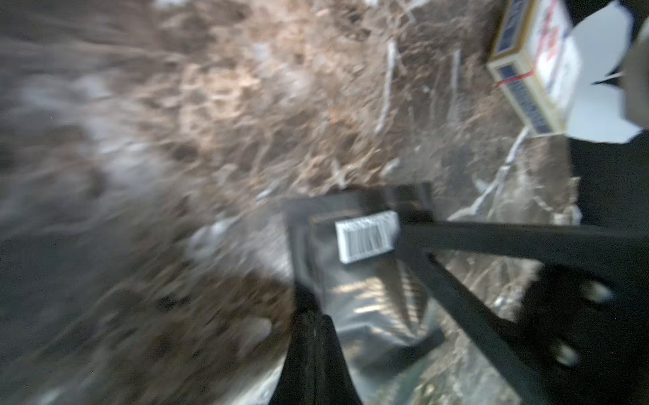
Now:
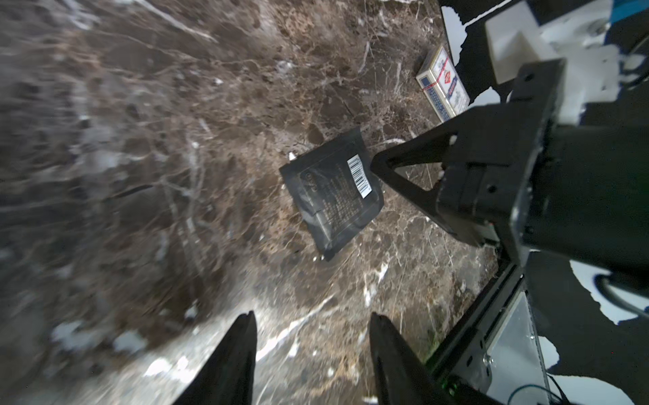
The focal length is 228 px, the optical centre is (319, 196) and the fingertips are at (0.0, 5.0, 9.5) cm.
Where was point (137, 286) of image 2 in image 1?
out of view
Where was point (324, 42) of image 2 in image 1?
[292, 109]
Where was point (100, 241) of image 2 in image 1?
out of view
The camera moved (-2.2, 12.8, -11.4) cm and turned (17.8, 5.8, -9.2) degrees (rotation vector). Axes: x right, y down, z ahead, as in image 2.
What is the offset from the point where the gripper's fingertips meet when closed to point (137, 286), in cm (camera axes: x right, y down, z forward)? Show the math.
Same point in image 1: out of view, so can't triangulate
Depth ≈ 11.9 cm
Right of the camera ≈ -9.5 cm
Down from the camera ≈ 4.4 cm
From the fingertips = (right, down, depth) - fingertips = (-9.5, 4.4, 11.9) - (0.0, 5.0, 9.5) = (-9.5, -0.6, 2.4) cm
Between the fingers? no
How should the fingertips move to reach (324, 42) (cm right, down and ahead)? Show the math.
Same point in image 1: (292, 109)
Lens distortion: small
Corrected for the turn = (292, 109) rotated by (-17.8, -5.8, 9.2) degrees = (279, 178)
Disparity in y = 178 - 42 = 136 px
Pixels from centre = 178 - 196 = -18 px
Depth = (focal length · move down - pixels from centre · move ahead) / disparity = (228 · 12.8 - (-18) · (-11.4)) / 136 = (2918.4 - 205.2) / 136 = 2713.2 / 136 = 19.9 cm
Right of the camera ≈ 0.5 cm
Down from the camera ≈ -12.7 cm
From the fingertips = (right, down, depth) - fingertips = (0.5, -12.7, 19.9) - (0.0, 5.0, 9.5) = (0.5, -17.7, 10.4) cm
Between the fingers? no
